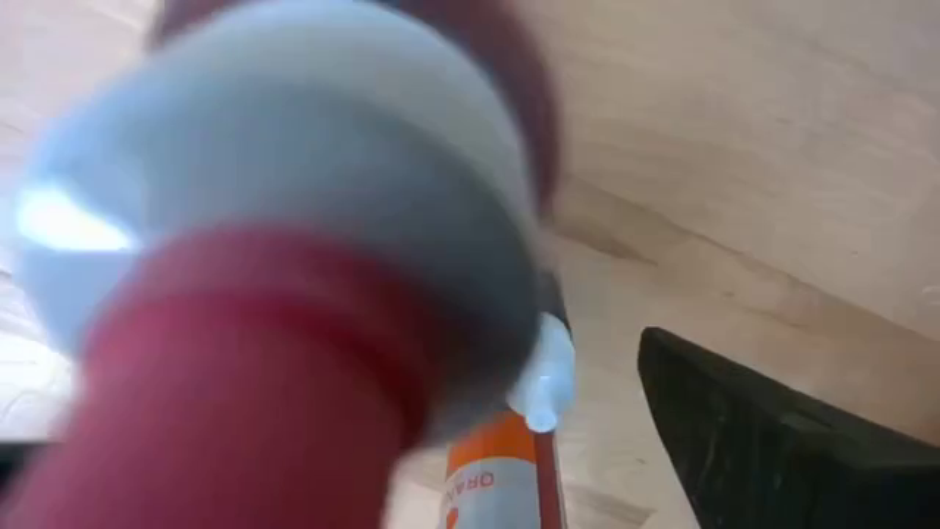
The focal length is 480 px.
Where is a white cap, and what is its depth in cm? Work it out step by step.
Location: (539, 398)
Edges: (529, 427), (568, 332)
Apparent size = √((568 − 529)² + (427 − 332)²) = 103 px
True size ≈ 2.1 cm
Depth = focal length × true size ÷ apparent size = 480 × 2.1 ÷ 103 = 9.8 cm
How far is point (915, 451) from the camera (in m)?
0.049
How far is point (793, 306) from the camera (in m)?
0.132
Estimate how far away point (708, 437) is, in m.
0.080
